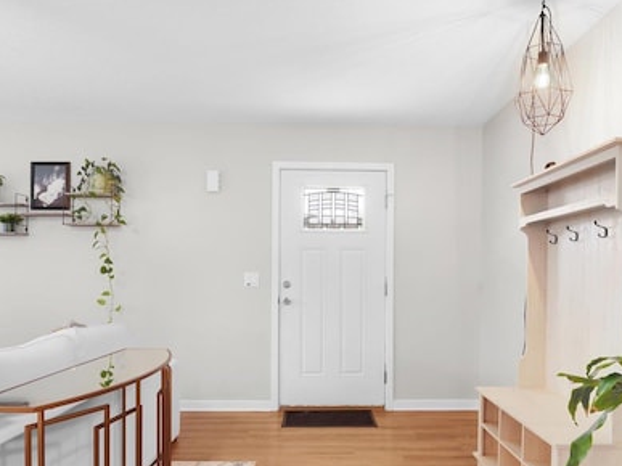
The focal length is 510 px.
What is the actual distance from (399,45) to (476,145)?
5.78ft

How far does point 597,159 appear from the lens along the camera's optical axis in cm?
210

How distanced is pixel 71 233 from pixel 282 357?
2.03 m

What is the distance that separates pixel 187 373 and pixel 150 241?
114cm

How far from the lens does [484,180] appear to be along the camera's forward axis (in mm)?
4228

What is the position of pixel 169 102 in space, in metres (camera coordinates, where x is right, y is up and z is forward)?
(-1.02, 0.94, 3.84)

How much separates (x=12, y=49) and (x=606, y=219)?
10.6 ft

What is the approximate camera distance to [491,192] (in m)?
4.04

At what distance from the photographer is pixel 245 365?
13.8ft

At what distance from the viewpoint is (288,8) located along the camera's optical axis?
2499mm

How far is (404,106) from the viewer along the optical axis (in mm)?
3821

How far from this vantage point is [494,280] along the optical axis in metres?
3.88

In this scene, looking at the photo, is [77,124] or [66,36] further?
[77,124]

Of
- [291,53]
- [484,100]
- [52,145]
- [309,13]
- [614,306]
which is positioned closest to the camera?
[614,306]

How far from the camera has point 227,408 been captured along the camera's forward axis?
13.6 ft

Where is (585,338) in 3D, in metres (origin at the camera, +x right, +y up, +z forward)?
(1.32, -0.51, 2.35)

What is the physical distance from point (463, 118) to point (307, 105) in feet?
4.13

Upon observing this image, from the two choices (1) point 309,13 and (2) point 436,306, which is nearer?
(1) point 309,13

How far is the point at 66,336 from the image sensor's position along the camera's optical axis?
2.38m

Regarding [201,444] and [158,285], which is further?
[158,285]

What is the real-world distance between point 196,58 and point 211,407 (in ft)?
8.84

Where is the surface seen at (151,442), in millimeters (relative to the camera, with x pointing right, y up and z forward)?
(-929, -1236, 2923)

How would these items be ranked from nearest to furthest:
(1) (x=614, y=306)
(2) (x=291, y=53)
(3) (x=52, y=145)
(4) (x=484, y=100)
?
1. (1) (x=614, y=306)
2. (2) (x=291, y=53)
3. (4) (x=484, y=100)
4. (3) (x=52, y=145)
